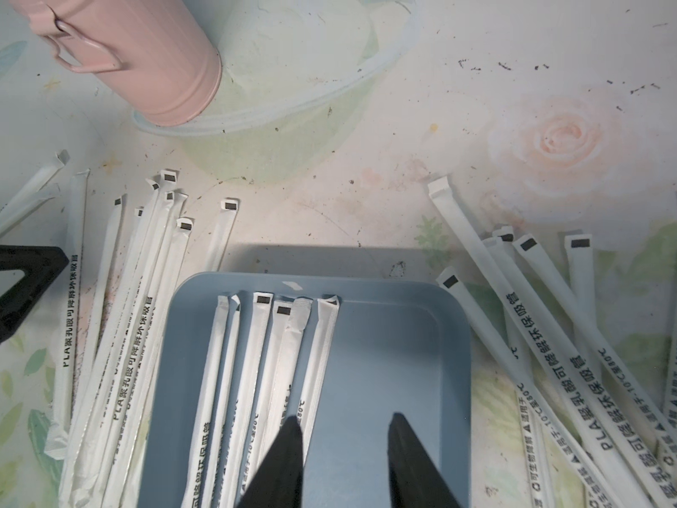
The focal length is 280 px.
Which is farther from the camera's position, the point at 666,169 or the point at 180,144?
the point at 180,144

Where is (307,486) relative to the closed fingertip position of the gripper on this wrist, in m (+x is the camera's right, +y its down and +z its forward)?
(-0.021, 0.090, 0.090)

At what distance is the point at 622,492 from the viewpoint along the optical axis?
15.1 cm

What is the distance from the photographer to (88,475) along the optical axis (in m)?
0.215

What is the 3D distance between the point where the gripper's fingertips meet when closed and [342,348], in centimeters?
10.7

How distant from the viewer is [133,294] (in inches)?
9.48

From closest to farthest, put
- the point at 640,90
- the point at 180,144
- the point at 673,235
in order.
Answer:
the point at 673,235 → the point at 640,90 → the point at 180,144

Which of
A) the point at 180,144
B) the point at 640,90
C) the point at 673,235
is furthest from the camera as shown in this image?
the point at 180,144

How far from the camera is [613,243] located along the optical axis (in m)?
0.186

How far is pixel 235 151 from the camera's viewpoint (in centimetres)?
25.6

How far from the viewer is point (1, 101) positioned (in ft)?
1.076

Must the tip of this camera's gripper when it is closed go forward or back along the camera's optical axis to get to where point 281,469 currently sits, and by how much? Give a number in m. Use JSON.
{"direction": "back", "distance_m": 0.024}

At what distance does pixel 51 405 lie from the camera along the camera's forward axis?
237 mm

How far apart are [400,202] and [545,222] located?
98 mm

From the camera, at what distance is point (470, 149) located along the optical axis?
21.6cm

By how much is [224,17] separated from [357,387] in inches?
13.52

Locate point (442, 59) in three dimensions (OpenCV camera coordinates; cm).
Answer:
(8.4, -14.6, 23.7)

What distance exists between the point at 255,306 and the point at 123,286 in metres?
0.127

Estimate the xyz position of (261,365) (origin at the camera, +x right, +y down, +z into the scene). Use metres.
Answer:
(-0.056, 0.076, 0.206)

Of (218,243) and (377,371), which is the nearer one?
(377,371)

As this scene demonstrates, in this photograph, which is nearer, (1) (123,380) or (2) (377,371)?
(2) (377,371)

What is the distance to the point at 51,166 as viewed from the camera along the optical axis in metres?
0.292

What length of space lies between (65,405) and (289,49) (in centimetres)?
34.8

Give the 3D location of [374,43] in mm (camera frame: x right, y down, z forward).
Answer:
(31, -169, 252)

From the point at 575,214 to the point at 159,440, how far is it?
30.7cm

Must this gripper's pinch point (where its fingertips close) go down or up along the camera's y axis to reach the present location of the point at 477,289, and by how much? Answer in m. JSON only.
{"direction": "up", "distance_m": 0.031}

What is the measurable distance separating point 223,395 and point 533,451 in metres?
0.202
